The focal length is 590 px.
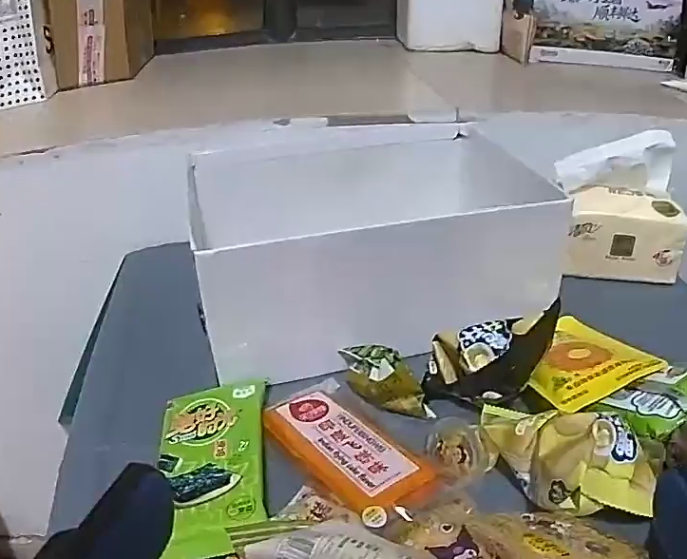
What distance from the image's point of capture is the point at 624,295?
0.519 m

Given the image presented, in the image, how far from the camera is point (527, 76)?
0.784 meters

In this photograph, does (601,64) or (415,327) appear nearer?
(415,327)

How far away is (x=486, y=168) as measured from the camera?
0.558 metres

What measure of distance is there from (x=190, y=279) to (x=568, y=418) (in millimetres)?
393

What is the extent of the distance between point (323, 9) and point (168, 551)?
1.017 m

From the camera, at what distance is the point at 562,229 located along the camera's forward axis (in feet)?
1.423

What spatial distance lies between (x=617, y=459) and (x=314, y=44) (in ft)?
2.980

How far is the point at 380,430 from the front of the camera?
1.204 ft

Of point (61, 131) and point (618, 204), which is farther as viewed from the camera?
point (61, 131)

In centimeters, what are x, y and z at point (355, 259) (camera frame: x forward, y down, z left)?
(39.6, -1.4, -0.8)

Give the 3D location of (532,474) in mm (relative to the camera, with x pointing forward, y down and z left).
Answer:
(314, 114, -108)

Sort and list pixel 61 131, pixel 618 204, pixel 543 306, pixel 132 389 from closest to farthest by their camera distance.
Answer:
1. pixel 132 389
2. pixel 543 306
3. pixel 618 204
4. pixel 61 131

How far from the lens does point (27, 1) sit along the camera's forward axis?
2.274ft

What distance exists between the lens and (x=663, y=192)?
1.694 ft

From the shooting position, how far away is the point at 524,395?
1.246 feet

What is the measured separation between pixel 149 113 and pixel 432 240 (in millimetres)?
413

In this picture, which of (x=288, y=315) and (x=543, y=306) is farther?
(x=543, y=306)

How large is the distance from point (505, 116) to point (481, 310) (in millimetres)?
268

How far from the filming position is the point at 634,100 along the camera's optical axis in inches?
27.35

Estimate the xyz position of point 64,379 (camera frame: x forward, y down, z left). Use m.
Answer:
(0.715, 0.130, 0.379)

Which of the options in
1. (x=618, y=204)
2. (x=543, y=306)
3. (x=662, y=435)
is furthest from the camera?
(x=618, y=204)

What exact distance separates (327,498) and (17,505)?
797 millimetres
